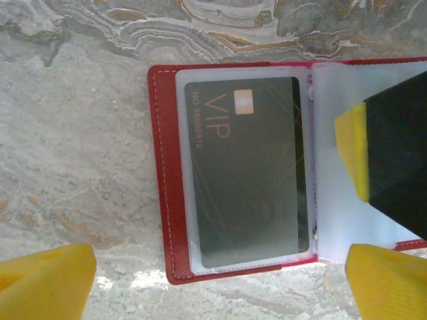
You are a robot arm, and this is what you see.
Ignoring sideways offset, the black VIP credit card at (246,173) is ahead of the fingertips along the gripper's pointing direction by 39 mm.
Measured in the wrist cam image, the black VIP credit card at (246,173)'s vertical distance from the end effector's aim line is 13 mm up.
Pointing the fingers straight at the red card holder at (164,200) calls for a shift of 27 mm to the left and 1 mm up.
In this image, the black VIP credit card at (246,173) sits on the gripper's right.
